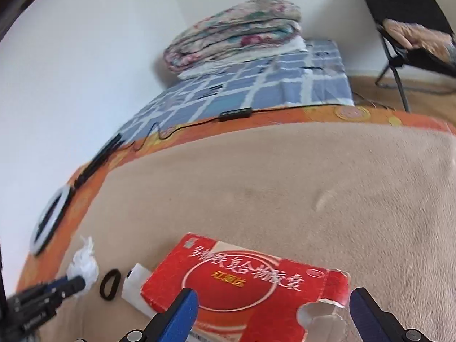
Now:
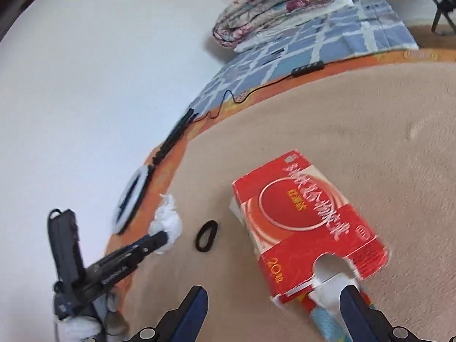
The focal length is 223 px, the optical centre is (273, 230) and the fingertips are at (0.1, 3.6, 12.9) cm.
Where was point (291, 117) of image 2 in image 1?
[203, 169]
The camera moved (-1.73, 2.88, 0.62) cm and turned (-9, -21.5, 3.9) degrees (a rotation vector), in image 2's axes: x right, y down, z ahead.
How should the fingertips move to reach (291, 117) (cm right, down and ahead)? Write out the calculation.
In image 1: (203, 169)
Lens distortion: too large to triangulate
Depth by eye ≈ 27.0 cm
Right of the camera ≈ 2.4 cm
Down from the camera ≈ -15.1 cm
From the fingertips = (right, down, depth) - fingertips = (2.4, -15.1, 27.0) - (0.1, 3.6, 12.9) = (2.3, -18.7, 14.1) cm
Between the fingers? no
